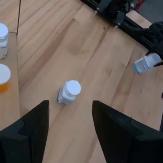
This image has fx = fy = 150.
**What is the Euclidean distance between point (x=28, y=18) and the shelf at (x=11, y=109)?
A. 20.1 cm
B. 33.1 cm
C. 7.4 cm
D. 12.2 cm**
B.

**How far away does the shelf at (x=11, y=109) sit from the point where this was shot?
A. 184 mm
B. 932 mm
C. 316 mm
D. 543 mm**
C.

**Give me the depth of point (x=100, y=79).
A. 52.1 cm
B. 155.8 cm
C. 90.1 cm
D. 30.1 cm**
A.

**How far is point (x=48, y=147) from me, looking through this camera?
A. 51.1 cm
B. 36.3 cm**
B.

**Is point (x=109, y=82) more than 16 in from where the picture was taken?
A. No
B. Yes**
B.

